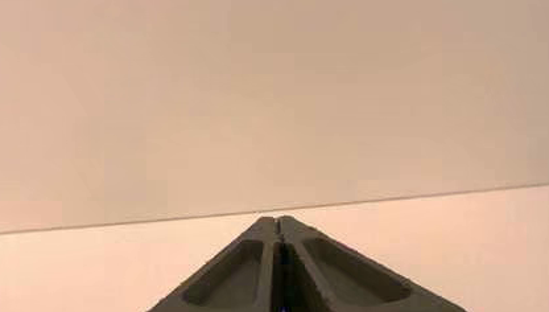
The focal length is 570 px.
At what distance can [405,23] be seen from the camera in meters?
0.62

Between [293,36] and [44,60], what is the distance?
0.26m

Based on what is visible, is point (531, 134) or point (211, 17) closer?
point (211, 17)

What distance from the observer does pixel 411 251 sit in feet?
2.27

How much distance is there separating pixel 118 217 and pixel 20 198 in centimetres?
11.7

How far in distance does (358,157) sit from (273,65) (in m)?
0.18

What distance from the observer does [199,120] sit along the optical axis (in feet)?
2.11

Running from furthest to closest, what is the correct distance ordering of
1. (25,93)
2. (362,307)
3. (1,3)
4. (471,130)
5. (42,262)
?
(471,130)
(42,262)
(25,93)
(1,3)
(362,307)

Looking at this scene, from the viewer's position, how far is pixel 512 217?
2.463 feet

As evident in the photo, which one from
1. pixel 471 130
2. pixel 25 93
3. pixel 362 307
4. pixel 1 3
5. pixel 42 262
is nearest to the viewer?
pixel 362 307

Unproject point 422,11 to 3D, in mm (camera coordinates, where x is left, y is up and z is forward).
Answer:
(-159, 156, 621)

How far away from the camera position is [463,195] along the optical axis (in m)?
0.78

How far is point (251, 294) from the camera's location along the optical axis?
0.10 meters

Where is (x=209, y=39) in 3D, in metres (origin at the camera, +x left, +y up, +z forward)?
(0.068, 0.122, 0.588)

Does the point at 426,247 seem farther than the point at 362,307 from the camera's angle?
Yes

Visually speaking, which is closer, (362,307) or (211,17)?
(362,307)

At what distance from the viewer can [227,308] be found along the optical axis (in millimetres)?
89

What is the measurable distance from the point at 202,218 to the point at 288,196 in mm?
112

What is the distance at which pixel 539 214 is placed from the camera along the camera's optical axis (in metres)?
0.76

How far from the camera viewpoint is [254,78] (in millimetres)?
625

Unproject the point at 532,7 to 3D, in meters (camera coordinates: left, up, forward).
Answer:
(-0.286, 0.166, 0.647)

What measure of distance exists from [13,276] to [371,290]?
621 mm

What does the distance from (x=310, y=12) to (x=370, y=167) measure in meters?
0.23
